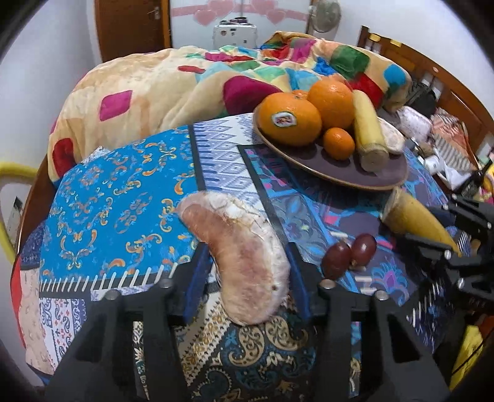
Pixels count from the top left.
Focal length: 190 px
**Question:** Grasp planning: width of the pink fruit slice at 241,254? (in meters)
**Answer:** 0.042

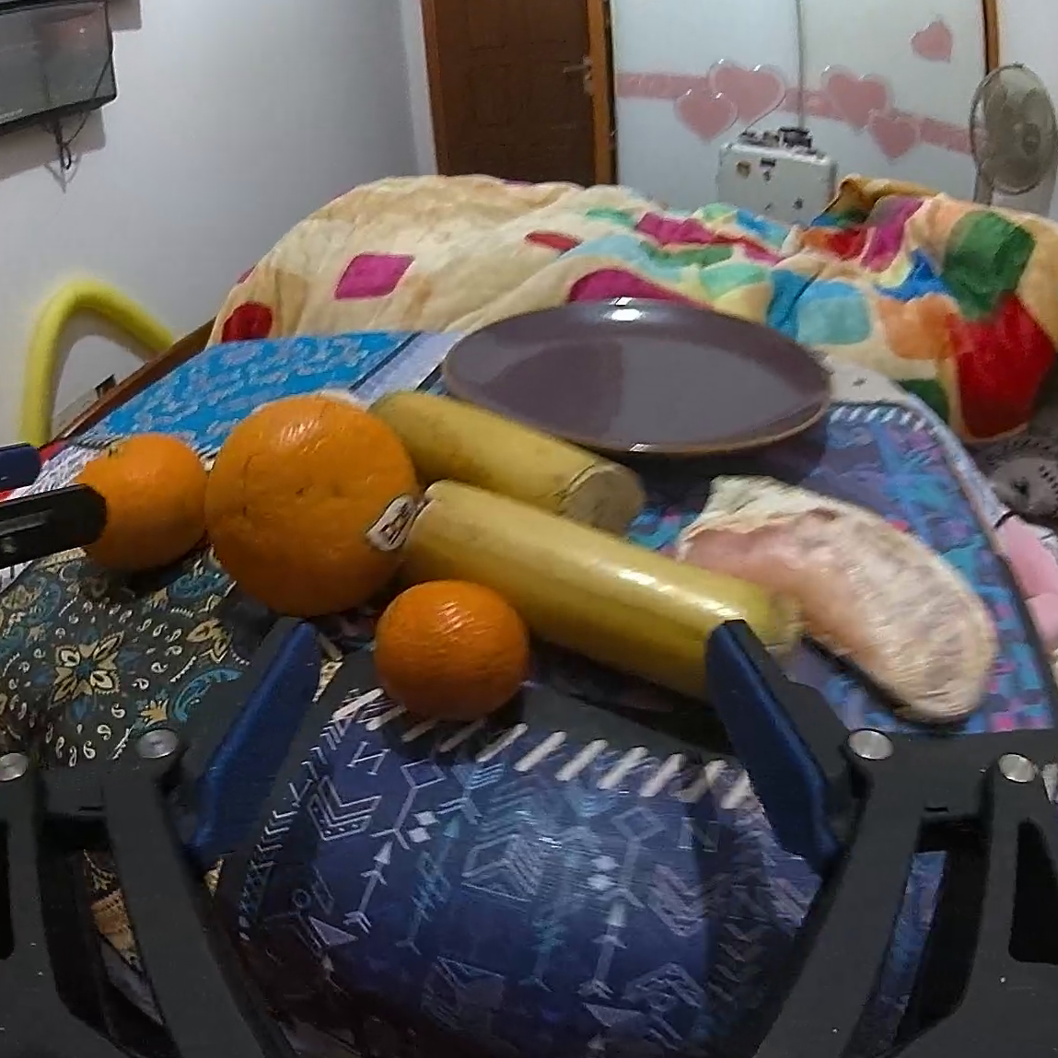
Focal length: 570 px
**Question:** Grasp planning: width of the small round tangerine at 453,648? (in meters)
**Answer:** 0.037

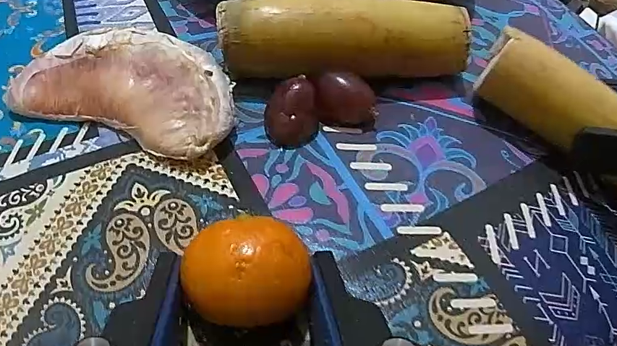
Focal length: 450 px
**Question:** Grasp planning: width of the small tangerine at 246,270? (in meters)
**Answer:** 0.033

